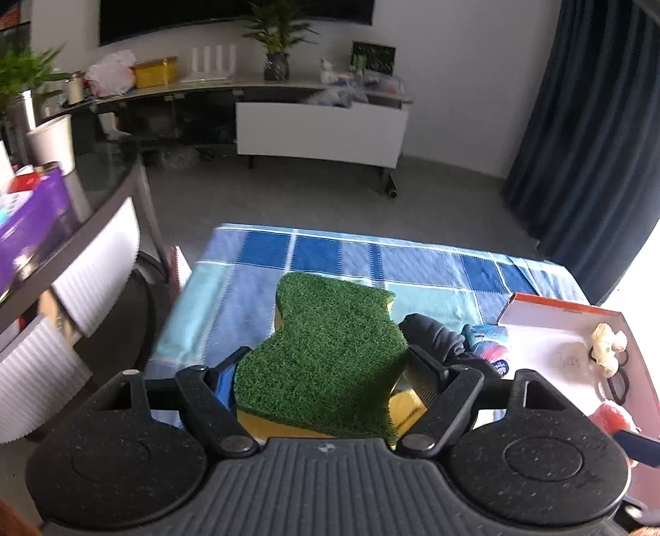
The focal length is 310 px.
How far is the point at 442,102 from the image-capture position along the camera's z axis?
4.056ft

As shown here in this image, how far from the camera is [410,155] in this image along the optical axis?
146.1cm

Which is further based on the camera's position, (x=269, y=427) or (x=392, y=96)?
(x=392, y=96)

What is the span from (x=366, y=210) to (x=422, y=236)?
0.236m

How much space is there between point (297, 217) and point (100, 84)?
1.102m

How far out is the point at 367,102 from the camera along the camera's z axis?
3.059 ft

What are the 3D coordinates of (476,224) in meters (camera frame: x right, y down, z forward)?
(0.632, -0.244, 1.197)

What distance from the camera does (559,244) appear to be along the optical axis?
38.73 inches

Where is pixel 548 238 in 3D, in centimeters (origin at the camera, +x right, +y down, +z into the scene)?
(91.4, -18.0, 103.5)

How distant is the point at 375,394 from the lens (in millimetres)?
111

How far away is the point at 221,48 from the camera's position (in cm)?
102.3

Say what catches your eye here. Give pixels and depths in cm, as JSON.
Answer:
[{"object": "blue cloth", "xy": [256, 280], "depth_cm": 32.2}, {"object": "sponge", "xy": [326, 355], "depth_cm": 12.3}]

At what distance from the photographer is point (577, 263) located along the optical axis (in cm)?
86.9

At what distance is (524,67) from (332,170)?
3.799ft

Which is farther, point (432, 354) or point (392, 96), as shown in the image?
point (392, 96)

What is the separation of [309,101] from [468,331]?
956 millimetres

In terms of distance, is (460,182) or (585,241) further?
(460,182)

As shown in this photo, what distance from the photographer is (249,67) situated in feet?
3.608
